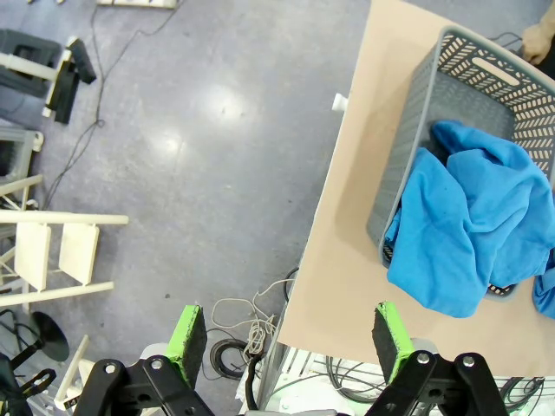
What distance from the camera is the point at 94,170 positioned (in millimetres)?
1378

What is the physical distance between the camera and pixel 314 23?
1.22 meters

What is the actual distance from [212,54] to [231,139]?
0.41 metres

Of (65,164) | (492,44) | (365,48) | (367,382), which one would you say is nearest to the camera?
(492,44)

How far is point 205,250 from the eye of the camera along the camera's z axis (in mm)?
1375

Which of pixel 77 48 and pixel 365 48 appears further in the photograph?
pixel 77 48

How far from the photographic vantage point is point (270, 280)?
136.7cm

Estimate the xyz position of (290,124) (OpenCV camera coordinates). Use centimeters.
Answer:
(5.2, -35.4, 128.1)

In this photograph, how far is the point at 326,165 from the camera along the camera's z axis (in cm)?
129.0

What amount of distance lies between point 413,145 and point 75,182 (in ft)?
5.31

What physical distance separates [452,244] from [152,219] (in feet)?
4.37

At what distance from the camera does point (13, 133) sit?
114.2 centimetres

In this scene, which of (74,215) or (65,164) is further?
(65,164)

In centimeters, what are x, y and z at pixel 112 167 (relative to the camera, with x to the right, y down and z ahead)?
(-80.3, -20.0, 136.9)

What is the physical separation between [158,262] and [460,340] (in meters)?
1.30

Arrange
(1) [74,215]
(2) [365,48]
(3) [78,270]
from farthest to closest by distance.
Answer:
(3) [78,270] → (1) [74,215] → (2) [365,48]

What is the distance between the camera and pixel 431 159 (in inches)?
12.87

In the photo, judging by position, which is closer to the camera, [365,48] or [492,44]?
[492,44]

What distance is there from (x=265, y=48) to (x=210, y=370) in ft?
5.15

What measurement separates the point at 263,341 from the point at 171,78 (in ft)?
4.20

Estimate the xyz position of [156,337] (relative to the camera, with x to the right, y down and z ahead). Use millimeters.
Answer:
(-632, 666, 1455)

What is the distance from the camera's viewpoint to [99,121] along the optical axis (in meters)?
1.35

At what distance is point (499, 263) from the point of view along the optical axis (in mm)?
320
